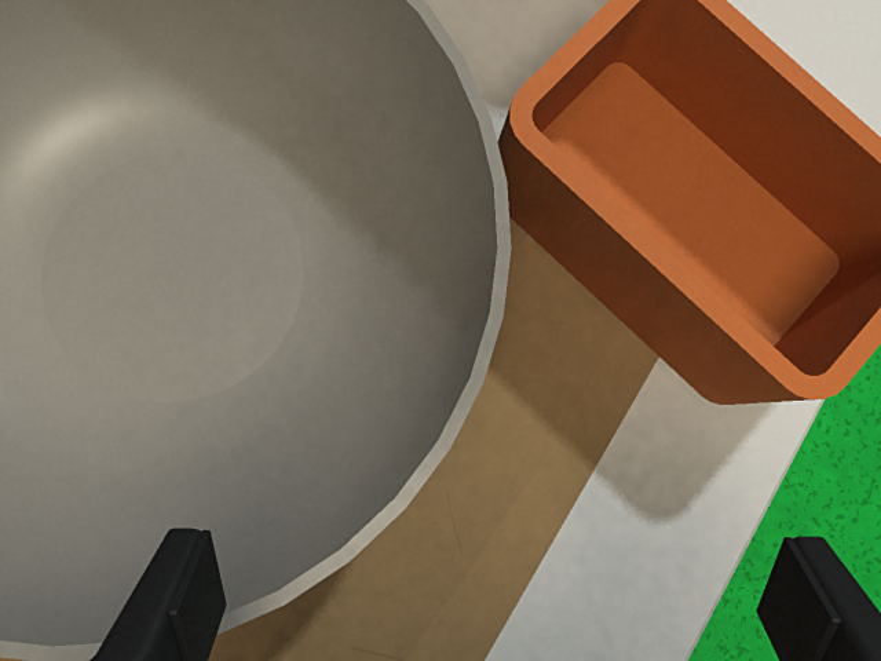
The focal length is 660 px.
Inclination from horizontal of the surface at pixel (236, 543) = 52 deg
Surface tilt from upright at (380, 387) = 44 deg
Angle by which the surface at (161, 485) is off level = 36 deg
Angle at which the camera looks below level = 81 deg
